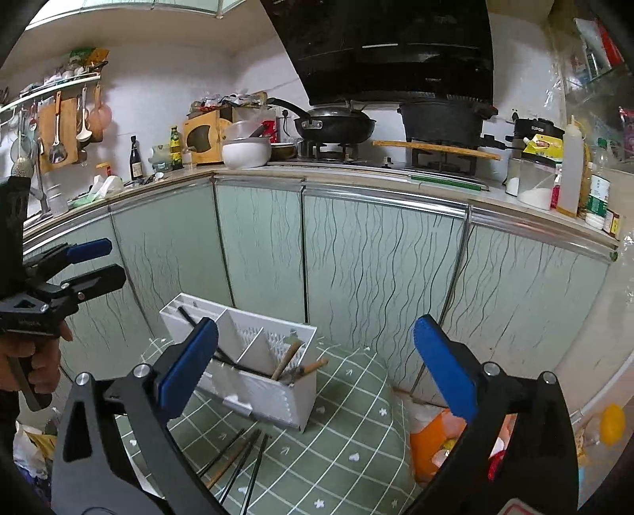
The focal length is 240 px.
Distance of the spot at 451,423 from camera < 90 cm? Yes
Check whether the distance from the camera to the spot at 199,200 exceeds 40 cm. Yes
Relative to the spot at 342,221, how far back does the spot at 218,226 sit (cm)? 34.5
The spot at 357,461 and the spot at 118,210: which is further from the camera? spot at 118,210
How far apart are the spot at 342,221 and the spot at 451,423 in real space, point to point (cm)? 62.8
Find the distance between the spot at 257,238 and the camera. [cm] 86.4
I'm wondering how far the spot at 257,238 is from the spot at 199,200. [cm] 29.8
